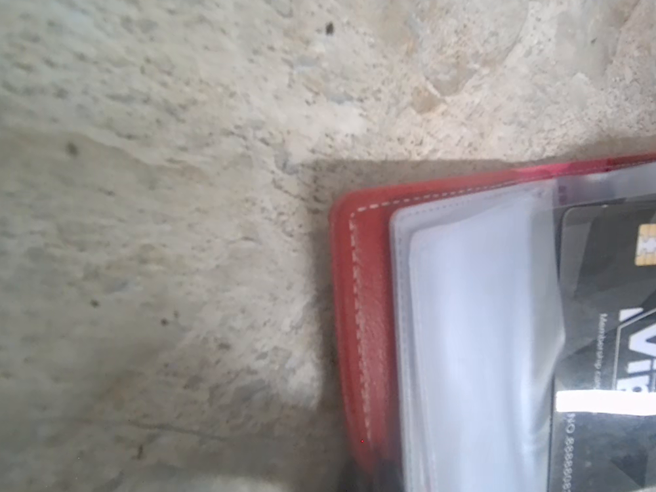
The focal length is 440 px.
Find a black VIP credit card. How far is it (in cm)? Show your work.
Position in the image: (634, 250)
Edges: (637, 488), (650, 203)
Size in the image = √((650 − 637)² + (488 − 203)²) = 285 px
Actual size ≈ 8.9 cm
Depth = focal length × actual size ÷ size in the image = 440 × 8.9 ÷ 285 = 13.7 cm
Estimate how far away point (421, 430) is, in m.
0.10
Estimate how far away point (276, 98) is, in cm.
7.7
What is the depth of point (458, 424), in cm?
10.7
